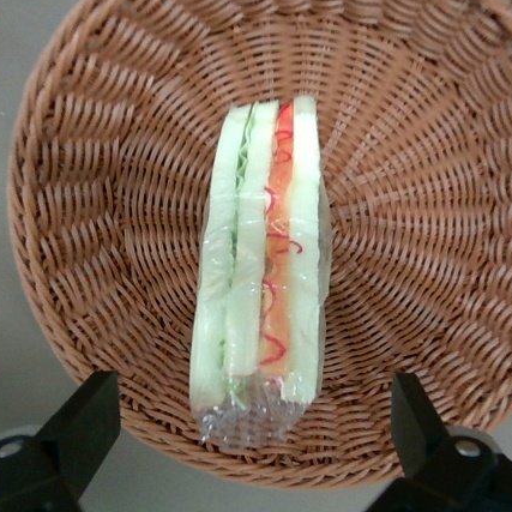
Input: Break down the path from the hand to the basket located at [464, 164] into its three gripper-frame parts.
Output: 107 millimeters to the right, then 72 millimeters up, then 105 millimeters forward
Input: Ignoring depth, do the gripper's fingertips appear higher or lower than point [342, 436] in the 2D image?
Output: higher
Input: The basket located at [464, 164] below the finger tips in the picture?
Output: no
